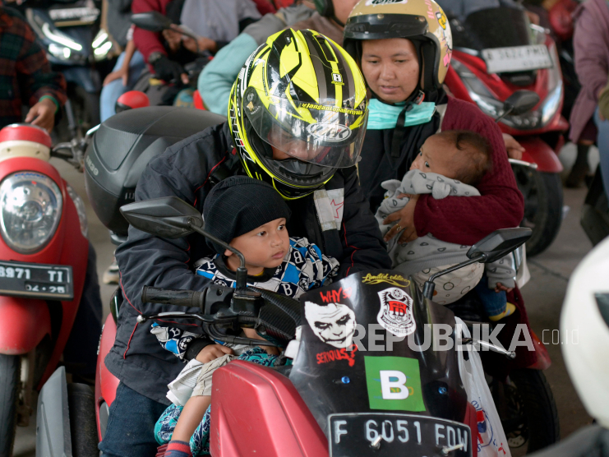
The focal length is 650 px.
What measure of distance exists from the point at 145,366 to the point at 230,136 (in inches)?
29.6

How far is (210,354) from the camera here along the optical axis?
1.74 meters

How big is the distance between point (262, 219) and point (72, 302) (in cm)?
148

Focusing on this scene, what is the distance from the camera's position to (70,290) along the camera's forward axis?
2550 mm

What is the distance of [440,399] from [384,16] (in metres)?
1.73

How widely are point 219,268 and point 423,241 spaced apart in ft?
2.76

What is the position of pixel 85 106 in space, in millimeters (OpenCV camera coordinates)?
(-2509, -1400, 7455)

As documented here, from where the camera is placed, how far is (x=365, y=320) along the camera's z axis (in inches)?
54.3

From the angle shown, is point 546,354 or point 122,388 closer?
point 122,388

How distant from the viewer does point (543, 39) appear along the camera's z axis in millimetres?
4860

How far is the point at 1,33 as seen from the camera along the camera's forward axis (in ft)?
12.3

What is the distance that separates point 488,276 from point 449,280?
0.82ft

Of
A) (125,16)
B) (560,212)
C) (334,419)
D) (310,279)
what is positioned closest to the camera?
(334,419)

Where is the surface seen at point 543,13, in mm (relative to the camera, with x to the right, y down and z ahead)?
(2484, -2233, 6783)

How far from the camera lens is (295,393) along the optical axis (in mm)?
1290

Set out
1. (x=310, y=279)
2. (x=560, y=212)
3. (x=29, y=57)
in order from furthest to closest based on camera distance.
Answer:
(x=560, y=212) → (x=29, y=57) → (x=310, y=279)

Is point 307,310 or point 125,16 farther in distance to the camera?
point 125,16

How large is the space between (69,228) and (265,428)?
182 centimetres

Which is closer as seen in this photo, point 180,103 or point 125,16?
point 180,103

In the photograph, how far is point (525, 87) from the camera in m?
4.68

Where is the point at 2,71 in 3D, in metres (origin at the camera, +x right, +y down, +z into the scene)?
(-1.77, -0.92, 3.79)

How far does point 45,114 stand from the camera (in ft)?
11.6

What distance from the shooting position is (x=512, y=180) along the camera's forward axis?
250 cm
